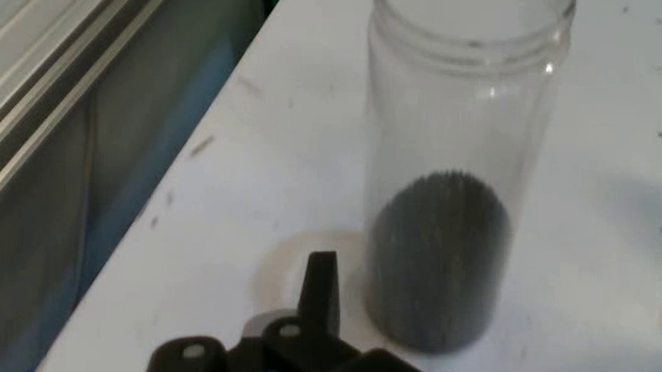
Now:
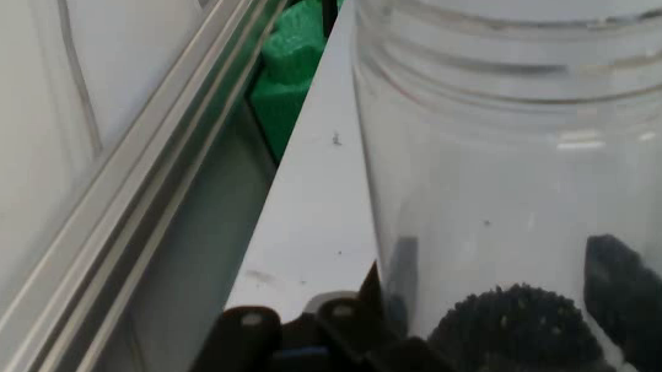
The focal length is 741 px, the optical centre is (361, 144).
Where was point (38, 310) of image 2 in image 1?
[21, 50]
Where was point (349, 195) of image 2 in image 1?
[352, 37]
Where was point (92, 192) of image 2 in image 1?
out of view
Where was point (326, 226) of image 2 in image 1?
[323, 59]
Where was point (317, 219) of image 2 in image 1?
[317, 49]
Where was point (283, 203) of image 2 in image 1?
[286, 23]
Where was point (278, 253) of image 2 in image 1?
[272, 70]
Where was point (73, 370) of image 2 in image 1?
[43, 116]
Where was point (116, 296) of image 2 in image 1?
[95, 59]
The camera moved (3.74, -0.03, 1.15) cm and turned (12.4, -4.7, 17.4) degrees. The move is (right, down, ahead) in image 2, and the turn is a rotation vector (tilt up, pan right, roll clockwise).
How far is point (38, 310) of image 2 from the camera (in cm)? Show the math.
In image 1: (21, 50)
Lens distortion: small
With the camera's turn undone = (21, 50) rotated by (-12.4, 4.7, -17.4) degrees = (100, 304)
Disparity in x = 100 - 38 = 62 px
Pixels from centre = 100 - 361 = -261 px
Depth = (focal length × move right - pixels from centre × move ahead) / disparity = (741 × 3.74 - (-261) × 1.15) / 62 = (2771.34 - (-300.15)) / 62 = 3071.49 / 62 = 49.5 cm
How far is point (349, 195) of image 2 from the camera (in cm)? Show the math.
In image 1: (352, 37)
Lens distortion: small
With the camera's turn undone = (352, 37) rotated by (-12.4, 4.7, -17.4) degrees = (405, 194)
Disparity in x = 405 - 349 = 56 px
Pixels from centre = 405 - 361 = 44 px
Depth = (focal length × move right - pixels from centre × move ahead) / disparity = (741 × 3.74 - 44 × 1.15) / 56 = (2771.34 - 50.6) / 56 = 2720.74 / 56 = 48.6 cm
